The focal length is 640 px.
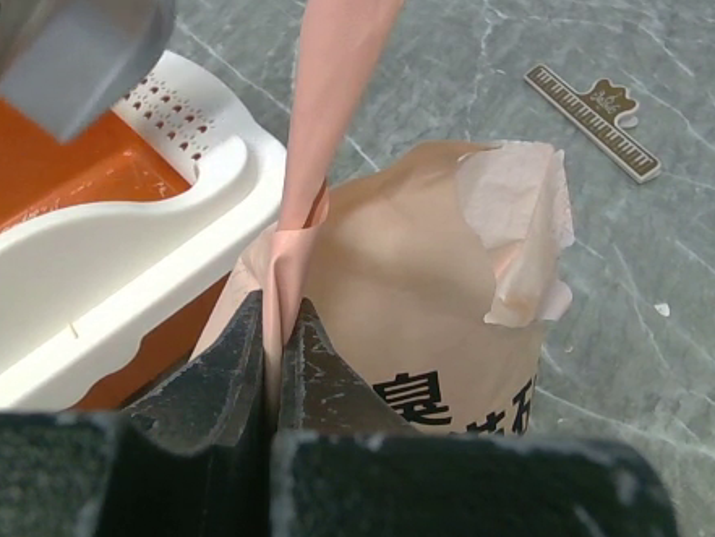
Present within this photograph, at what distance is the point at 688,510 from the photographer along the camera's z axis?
1.131 feet

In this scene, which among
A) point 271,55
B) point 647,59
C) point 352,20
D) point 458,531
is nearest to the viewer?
point 458,531

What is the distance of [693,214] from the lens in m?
0.46

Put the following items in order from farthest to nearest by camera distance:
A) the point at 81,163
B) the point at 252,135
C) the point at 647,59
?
the point at 647,59, the point at 81,163, the point at 252,135

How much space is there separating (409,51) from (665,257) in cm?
30.5

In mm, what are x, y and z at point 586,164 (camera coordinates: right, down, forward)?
(174, -80, 495)

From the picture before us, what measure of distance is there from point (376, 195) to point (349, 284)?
2.1 cm

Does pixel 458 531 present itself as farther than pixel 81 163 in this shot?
No

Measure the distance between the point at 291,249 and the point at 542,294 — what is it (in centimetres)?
9.4

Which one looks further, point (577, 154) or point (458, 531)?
point (577, 154)

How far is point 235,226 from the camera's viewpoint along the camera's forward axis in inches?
13.45

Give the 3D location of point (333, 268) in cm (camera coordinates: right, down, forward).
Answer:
(-0.6, 0.0, 14.2)

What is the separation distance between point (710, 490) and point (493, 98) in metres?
0.34

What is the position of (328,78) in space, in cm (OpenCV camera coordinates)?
(-0.5, -3.1, 10.1)

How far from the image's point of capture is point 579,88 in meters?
0.55

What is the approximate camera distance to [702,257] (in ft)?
1.43

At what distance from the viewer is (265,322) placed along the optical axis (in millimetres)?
121

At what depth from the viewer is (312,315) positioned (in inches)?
5.07

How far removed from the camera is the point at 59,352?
303mm

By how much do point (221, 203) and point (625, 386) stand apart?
25.8 cm

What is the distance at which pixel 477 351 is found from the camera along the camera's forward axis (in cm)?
17.5

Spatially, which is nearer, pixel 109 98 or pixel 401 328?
pixel 401 328

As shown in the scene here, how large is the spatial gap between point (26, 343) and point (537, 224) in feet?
0.82
